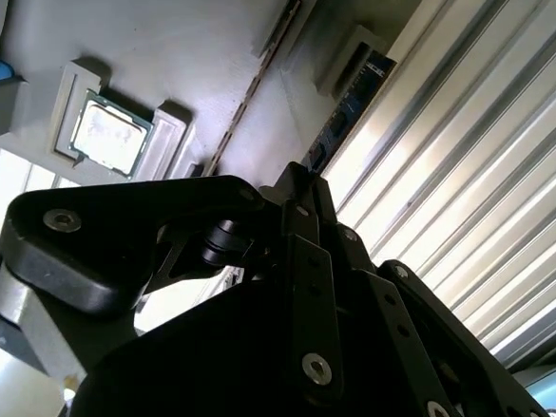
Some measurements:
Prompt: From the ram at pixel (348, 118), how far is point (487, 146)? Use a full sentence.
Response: distance from the ram at pixel (348, 118) to point (487, 146) is roughly 116 mm

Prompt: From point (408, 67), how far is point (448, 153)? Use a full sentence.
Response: distance from point (408, 67) to point (448, 153) is roughly 56 mm

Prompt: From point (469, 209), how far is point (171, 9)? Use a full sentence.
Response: distance from point (469, 209) to point (171, 9) is roughly 205 mm

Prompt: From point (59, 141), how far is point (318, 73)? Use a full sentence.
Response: distance from point (59, 141) to point (318, 73) is roughly 145 mm

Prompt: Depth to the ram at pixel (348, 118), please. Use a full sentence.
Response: The estimated depth of the ram at pixel (348, 118) from the camera is 144 mm.

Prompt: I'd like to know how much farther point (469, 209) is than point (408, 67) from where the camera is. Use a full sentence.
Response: Seen from the camera, point (469, 209) lies further off than point (408, 67) by about 39 mm.

